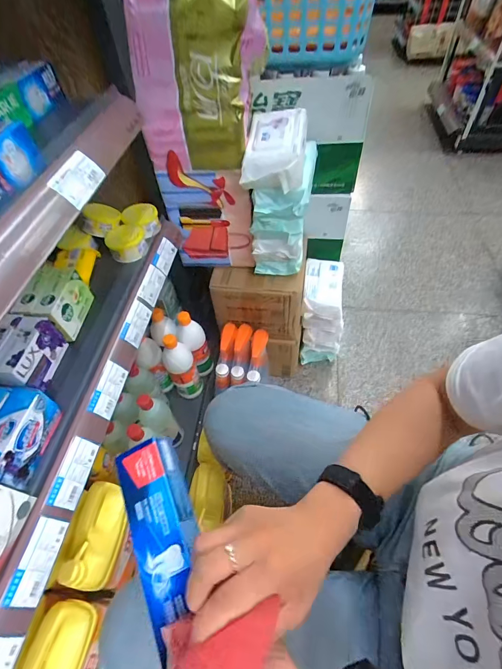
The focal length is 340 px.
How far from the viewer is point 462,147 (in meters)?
1.606

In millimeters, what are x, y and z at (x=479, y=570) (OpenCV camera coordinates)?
(168, 173, 248)

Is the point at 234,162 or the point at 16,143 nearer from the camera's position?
the point at 16,143

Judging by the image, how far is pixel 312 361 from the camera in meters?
1.068

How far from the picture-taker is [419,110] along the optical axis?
1.635 m

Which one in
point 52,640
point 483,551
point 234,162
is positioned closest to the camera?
point 483,551

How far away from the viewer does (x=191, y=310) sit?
0.939 metres

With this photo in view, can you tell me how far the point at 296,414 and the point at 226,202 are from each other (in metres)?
0.429

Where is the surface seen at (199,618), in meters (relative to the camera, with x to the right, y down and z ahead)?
(-0.036, 0.203, 0.241)

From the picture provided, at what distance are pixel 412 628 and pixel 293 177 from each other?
58.8 centimetres

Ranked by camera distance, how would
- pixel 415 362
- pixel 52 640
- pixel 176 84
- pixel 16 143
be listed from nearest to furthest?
pixel 16 143 → pixel 52 640 → pixel 176 84 → pixel 415 362

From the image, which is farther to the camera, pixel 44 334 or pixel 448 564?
pixel 44 334

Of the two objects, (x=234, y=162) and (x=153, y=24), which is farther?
(x=234, y=162)

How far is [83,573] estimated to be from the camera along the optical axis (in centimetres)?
49.8

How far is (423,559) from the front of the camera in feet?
0.942

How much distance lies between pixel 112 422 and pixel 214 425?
25.6cm

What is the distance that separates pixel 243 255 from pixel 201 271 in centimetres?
13.9

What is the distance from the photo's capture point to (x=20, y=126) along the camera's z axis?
339 millimetres

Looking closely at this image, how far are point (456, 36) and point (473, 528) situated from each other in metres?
2.112

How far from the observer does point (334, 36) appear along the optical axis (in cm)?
50.0

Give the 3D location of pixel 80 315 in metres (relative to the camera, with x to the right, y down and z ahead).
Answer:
(-0.269, -0.031, 0.533)

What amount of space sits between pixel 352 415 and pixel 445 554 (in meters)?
0.274

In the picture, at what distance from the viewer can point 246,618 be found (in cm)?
23.5
